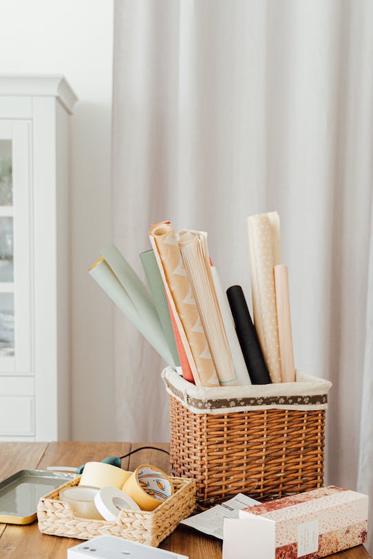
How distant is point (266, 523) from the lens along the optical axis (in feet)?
3.30

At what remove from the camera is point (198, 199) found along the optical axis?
258 centimetres

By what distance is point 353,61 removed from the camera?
265cm

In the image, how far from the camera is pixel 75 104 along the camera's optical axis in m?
2.74

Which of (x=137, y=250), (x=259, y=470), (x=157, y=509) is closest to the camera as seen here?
(x=157, y=509)

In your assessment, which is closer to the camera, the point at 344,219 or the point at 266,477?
the point at 266,477

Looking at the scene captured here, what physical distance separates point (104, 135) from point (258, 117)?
0.55 meters

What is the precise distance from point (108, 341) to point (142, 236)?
0.45 metres

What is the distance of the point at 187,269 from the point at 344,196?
5.00 feet

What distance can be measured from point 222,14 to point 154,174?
0.56 m

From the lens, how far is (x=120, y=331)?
2571 mm

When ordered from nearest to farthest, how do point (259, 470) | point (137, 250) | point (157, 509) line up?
point (157, 509), point (259, 470), point (137, 250)

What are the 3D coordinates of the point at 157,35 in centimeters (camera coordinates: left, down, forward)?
(10, -79, 258)

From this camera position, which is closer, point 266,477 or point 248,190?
point 266,477

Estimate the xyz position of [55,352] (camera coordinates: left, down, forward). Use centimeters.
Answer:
(40, 22, 235)

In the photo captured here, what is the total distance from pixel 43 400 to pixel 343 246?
1.14 m

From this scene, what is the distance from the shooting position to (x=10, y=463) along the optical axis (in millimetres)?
1514

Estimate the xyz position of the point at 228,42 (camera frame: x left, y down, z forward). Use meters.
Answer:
(-0.14, -0.78, 2.62)

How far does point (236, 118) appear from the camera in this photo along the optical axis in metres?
2.62

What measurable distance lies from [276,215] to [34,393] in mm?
1224

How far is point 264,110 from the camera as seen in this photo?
261 centimetres

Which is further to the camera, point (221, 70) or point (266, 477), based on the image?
point (221, 70)

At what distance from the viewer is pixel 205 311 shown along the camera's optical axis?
129cm
